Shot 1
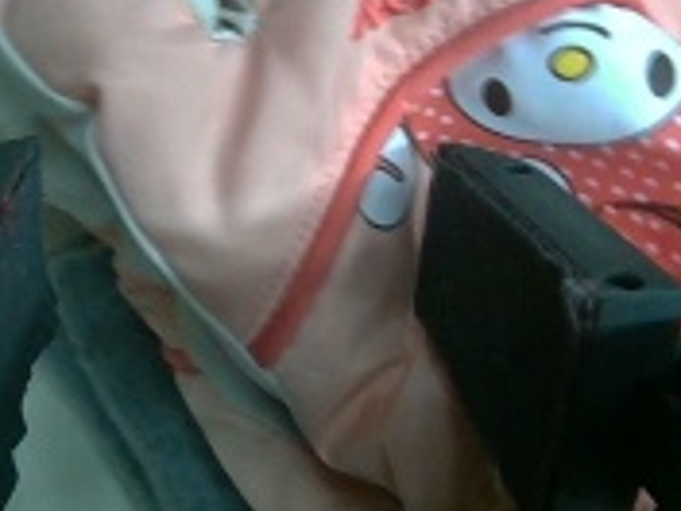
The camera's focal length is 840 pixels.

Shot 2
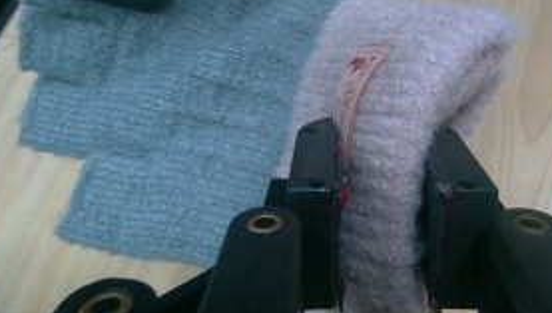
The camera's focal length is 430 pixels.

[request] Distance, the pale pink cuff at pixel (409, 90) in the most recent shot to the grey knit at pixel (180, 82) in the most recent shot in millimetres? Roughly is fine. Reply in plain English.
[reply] Roughly 72 millimetres.
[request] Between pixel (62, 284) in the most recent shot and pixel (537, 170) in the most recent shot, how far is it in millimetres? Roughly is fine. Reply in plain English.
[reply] Roughly 289 millimetres in a straight line.
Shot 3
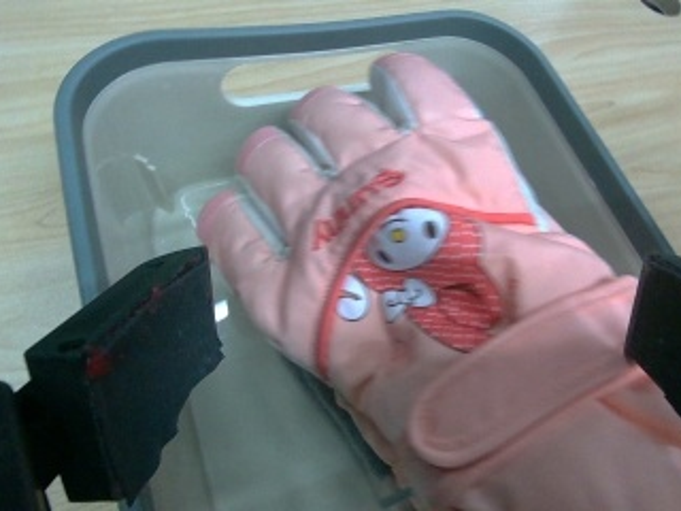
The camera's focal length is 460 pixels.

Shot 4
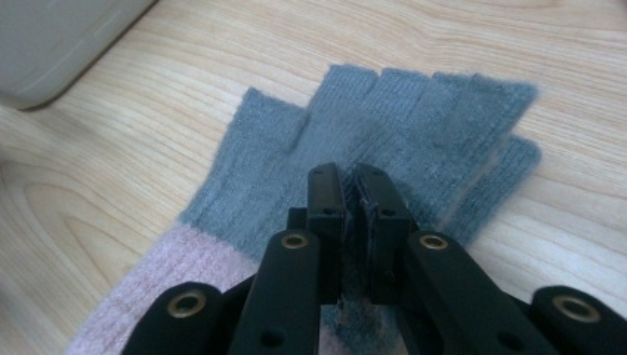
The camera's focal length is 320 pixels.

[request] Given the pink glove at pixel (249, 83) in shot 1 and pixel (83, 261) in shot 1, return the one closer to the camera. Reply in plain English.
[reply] The pink glove at pixel (249, 83) in shot 1, I think.
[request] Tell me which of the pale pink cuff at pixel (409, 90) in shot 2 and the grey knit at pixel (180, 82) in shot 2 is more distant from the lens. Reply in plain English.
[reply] It's the grey knit.
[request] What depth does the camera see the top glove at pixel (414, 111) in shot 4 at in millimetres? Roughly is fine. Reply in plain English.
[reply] About 117 millimetres from the camera.
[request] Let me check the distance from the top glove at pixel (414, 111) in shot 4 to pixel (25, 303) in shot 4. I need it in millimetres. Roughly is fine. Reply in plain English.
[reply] I'd say 190 millimetres.
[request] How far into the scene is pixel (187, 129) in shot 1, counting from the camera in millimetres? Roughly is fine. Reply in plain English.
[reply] About 96 millimetres from the camera.
